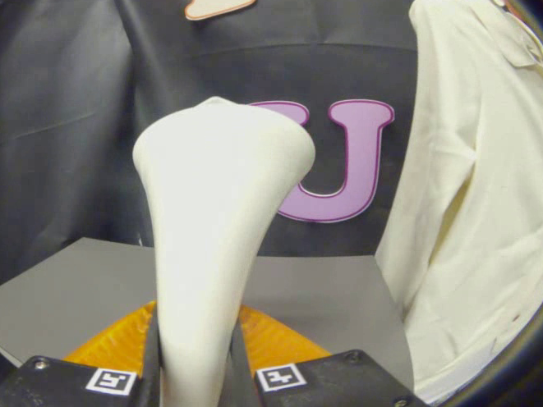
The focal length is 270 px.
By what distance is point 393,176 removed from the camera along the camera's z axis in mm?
550

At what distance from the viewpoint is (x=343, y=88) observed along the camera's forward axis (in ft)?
1.606

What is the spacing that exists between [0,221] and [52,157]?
8.22 inches

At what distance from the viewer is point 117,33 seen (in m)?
0.425

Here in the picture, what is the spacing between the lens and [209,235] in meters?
0.113

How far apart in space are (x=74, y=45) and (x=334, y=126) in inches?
24.35

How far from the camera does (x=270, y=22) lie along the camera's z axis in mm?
438

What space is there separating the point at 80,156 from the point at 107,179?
8.8cm

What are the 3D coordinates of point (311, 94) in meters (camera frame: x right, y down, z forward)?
(0.093, -0.246, 0.504)

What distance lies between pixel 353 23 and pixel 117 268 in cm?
69.4

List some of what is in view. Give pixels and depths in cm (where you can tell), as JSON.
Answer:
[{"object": "white garment steamer", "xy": [209, 228]}, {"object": "grey tabletop", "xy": [61, 294], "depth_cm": 26.8}, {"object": "cream button-up shirt", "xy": [488, 195]}]

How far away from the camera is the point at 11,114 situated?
325mm

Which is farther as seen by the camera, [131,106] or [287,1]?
[131,106]

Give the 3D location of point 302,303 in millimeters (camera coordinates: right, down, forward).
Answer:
(45, 139, 311)

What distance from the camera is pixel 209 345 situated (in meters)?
0.099

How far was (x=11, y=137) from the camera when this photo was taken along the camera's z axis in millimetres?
339

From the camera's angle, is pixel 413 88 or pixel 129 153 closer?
pixel 413 88
